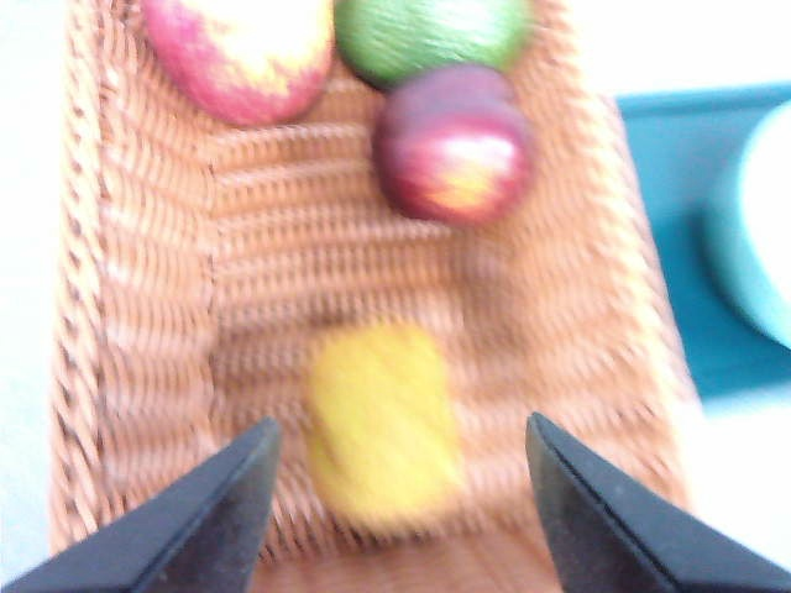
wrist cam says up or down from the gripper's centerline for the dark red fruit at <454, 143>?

Up.

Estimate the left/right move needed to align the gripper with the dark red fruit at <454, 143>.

1.7 centimeters to the right.

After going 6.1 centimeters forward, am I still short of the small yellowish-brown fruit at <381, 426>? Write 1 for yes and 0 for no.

0

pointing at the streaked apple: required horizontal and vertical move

6.0 centimeters to the left, 8.1 centimeters up.

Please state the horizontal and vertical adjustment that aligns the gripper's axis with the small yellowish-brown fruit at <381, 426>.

0.9 centimeters to the left, 3.0 centimeters down.

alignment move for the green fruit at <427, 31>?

0.8 centimeters to the right, 9.1 centimeters up.

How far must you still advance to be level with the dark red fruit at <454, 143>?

Roughly 10.4 centimeters.

